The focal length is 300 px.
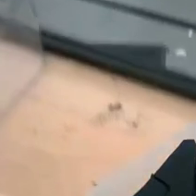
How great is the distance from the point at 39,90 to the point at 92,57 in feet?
0.221

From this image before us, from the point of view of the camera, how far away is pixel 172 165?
79 millimetres

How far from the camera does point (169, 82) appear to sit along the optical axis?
1.025 ft

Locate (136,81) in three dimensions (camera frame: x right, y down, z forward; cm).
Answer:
(4.3, -1.8, 33.7)

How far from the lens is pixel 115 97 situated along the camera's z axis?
0.328 metres

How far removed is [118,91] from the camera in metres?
0.333

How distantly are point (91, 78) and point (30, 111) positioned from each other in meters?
0.073

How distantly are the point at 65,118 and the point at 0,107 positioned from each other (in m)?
0.071

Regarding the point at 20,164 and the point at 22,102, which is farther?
the point at 22,102

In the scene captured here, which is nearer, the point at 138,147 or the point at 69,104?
the point at 138,147

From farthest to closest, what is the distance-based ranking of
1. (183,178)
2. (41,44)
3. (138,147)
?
(41,44) > (138,147) > (183,178)

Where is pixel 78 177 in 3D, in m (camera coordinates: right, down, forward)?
(-0.016, 0.071, 0.278)

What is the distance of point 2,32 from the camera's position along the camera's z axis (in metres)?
0.412

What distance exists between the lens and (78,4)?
1.710 metres

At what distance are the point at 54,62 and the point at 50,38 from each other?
1.12 inches

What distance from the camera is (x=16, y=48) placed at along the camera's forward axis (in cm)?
39.7

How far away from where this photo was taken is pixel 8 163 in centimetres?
30.0

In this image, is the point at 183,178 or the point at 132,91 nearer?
the point at 183,178

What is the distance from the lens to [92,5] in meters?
1.683

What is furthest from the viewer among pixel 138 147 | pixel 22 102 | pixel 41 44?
pixel 41 44

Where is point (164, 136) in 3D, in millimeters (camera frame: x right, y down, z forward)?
(65, 38, 289)

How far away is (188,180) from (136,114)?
0.242 metres
